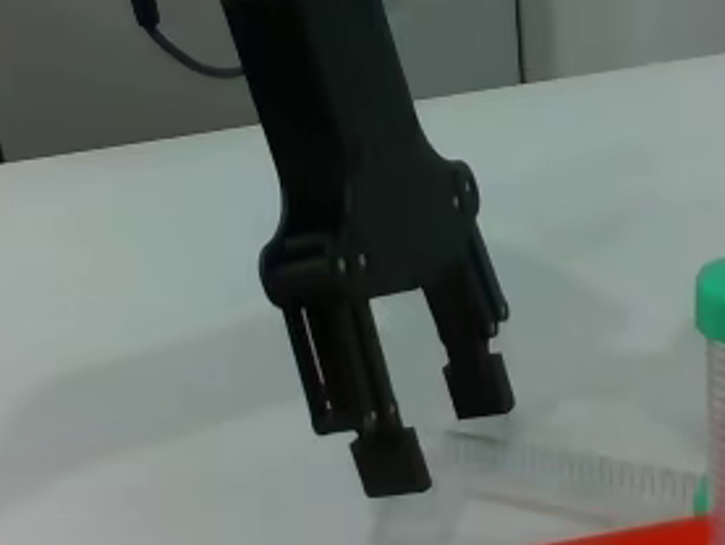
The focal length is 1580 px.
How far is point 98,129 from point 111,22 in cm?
13.2

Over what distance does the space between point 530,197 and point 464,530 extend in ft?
0.776

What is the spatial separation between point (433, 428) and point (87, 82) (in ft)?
4.751

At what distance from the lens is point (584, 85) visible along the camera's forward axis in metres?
0.775

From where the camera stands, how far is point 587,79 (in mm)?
783

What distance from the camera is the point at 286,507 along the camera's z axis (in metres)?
0.469

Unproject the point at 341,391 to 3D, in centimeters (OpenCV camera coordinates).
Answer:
(-0.6, 3.2, 42.8)

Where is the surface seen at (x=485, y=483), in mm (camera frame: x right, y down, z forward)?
(37, 63, 472)

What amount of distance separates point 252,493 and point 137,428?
0.187 feet

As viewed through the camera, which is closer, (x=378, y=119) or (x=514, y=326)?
(x=378, y=119)

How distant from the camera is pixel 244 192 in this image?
683mm

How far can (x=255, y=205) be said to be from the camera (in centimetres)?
67.1

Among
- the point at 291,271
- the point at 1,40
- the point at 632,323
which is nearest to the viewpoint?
the point at 291,271

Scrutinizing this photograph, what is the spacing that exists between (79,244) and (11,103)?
1.268 meters

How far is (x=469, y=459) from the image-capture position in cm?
48.4

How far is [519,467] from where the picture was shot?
478 millimetres

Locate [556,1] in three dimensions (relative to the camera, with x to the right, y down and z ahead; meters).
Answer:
(0.208, -0.292, 1.697)

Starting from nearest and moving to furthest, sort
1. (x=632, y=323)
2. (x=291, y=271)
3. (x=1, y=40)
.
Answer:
(x=291, y=271), (x=632, y=323), (x=1, y=40)

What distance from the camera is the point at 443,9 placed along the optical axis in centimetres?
196.2

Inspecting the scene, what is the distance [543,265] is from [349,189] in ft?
0.654

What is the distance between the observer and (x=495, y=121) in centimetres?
74.0
